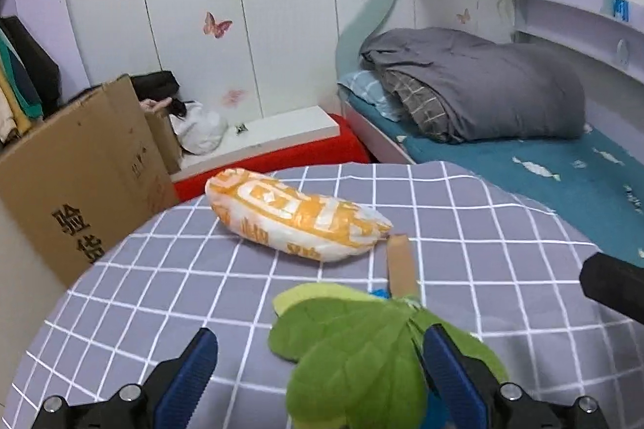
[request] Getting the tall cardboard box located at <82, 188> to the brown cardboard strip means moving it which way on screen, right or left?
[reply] right
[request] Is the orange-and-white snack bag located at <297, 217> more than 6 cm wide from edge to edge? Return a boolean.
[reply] false
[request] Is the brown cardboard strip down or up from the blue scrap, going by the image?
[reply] up
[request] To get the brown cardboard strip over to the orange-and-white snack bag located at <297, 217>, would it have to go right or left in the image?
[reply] left
